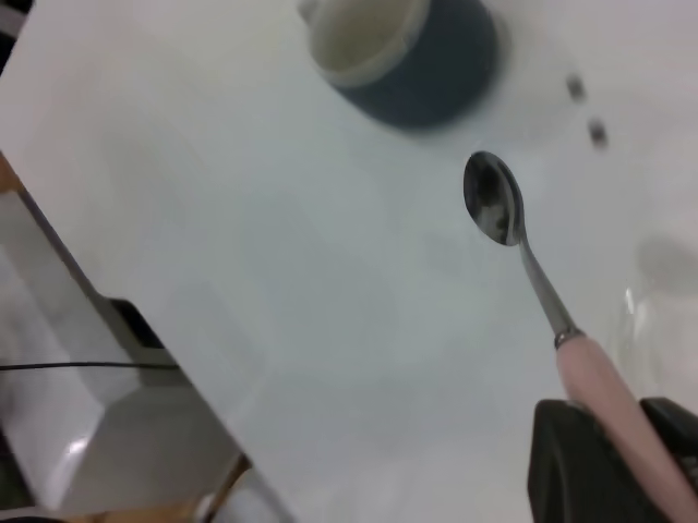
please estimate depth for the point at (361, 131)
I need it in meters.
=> 0.464 meters
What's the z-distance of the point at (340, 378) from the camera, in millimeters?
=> 437 millimeters
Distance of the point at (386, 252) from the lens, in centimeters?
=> 43.2 centimeters
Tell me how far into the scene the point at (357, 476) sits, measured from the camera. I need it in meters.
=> 0.416 meters
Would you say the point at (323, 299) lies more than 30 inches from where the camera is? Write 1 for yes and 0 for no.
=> 0
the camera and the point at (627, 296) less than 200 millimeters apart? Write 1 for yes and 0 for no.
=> 0
